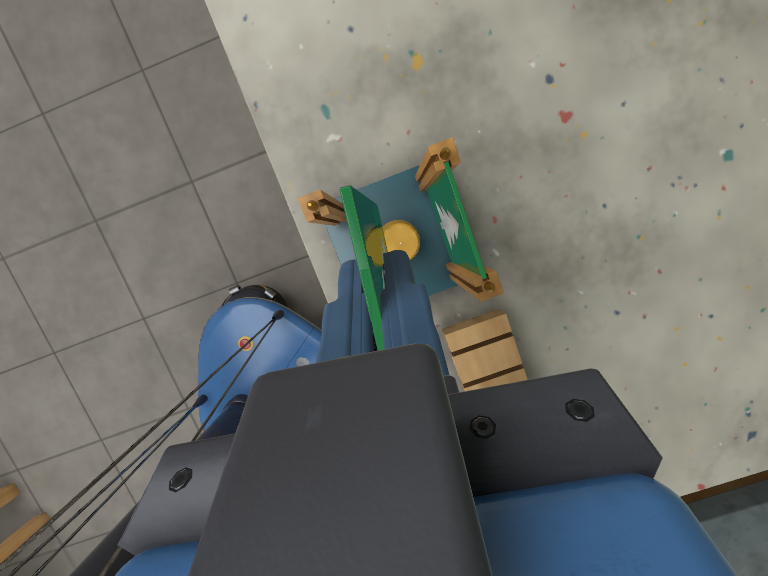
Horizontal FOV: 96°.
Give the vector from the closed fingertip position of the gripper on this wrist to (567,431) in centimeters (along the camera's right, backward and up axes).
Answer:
(3.4, 9.7, -2.8)

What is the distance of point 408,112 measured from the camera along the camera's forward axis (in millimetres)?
421

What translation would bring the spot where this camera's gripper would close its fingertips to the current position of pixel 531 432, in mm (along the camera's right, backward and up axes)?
(28, 96, -29)

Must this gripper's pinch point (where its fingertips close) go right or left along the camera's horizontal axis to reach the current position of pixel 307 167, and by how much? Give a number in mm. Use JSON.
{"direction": "left", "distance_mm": 94}

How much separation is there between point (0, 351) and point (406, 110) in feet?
6.18

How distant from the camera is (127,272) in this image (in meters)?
1.32

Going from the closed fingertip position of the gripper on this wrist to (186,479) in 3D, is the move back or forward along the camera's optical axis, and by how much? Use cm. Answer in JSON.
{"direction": "back", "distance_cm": 8.9}

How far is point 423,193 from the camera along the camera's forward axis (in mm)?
409

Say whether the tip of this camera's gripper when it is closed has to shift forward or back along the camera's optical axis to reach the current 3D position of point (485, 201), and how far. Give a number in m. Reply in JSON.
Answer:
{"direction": "forward", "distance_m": 0.278}

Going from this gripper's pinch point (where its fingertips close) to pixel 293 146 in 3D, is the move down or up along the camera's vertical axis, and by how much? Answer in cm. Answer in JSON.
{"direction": "up", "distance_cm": 17.2}

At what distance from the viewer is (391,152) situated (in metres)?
0.43

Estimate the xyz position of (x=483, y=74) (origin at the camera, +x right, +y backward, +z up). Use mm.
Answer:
(119, -414, 255)

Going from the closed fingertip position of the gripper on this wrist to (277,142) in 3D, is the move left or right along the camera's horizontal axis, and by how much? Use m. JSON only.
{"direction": "left", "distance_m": 0.130}

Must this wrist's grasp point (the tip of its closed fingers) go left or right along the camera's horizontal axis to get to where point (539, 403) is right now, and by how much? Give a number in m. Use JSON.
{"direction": "right", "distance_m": 0.032}

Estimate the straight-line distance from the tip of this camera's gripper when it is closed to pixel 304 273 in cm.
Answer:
119.3

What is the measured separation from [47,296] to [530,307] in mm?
1736

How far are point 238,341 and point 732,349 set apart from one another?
1103 millimetres

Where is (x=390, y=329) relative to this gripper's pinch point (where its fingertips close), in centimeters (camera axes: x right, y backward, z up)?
(0.4, 4.9, -1.6)

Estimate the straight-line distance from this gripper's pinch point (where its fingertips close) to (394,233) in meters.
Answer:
0.20

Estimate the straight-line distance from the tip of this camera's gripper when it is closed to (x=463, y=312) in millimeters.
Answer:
322
